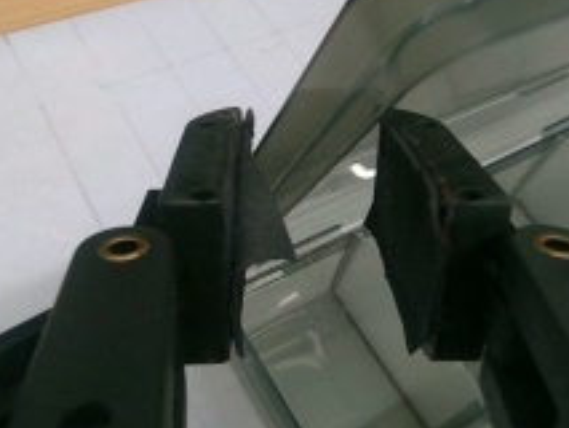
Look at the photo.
Identify the one closer to the camera: pixel (1, 167) or pixel (220, 242).
pixel (220, 242)

Pick the nearer of pixel (548, 116) and pixel (249, 68).
pixel (548, 116)

Which is closer to where the photo was taken from, pixel (329, 399) or pixel (567, 274)?
pixel (567, 274)

is pixel (76, 349) closer than 130 mm to the camera
Write 1 for yes and 0 for no.
1

